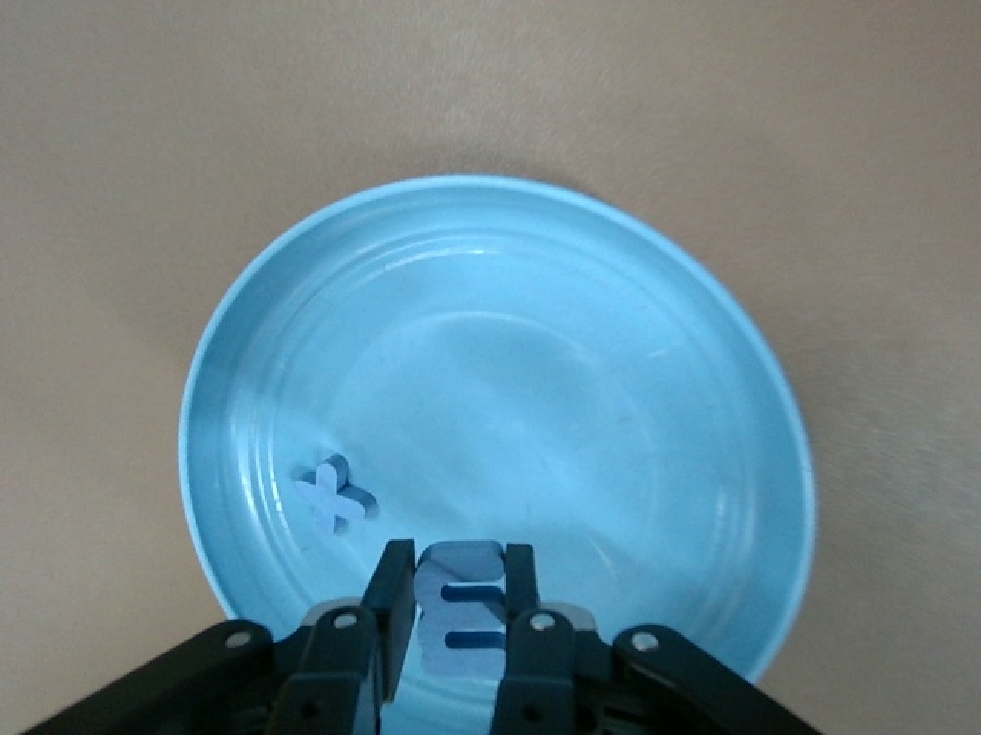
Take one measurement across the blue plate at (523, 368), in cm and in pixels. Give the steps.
Real size ≈ 18.7 cm
Edge pixels: (188, 388), (806, 444)
Size in the image = √((806 − 188)² + (444 − 388)²) = 621 px
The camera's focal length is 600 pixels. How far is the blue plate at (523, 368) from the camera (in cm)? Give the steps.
Distance = focal length × real size ÷ size in the image = 600 × 18.7 ÷ 621 = 18.1 cm
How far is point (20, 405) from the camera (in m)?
0.243
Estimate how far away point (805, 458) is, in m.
0.158
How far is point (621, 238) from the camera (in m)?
0.164
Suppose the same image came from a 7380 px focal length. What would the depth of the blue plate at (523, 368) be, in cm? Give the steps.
Distance = focal length × real size ÷ size in the image = 7380 × 18.7 ÷ 621 = 222.2 cm
